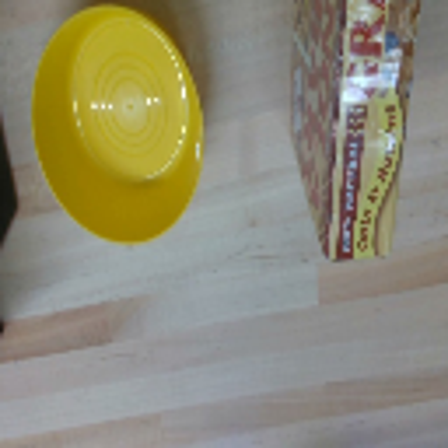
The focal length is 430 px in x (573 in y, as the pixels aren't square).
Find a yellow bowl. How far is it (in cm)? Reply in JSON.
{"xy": [117, 117], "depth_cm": 34.7}
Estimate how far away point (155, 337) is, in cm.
41.1
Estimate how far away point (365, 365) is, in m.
0.42
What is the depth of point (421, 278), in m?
0.39
